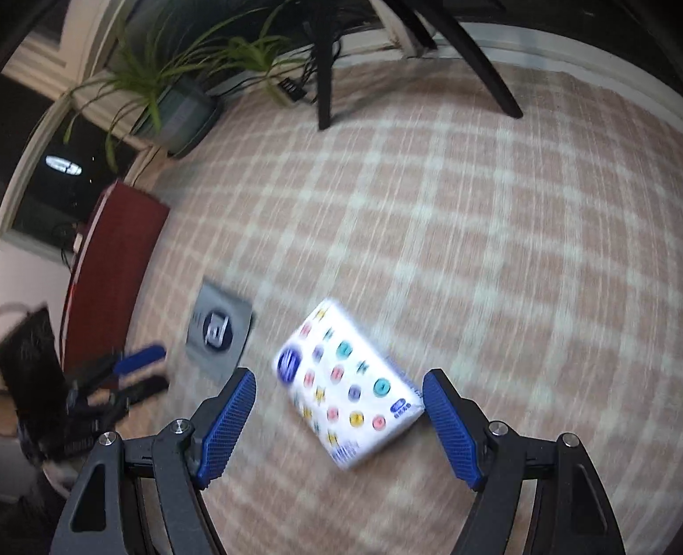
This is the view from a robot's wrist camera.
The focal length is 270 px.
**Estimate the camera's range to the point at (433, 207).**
About 17.5 cm.

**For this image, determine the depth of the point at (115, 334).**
About 31.7 cm.

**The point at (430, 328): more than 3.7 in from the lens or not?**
Yes.

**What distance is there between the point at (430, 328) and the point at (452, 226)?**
About 6.7 cm.

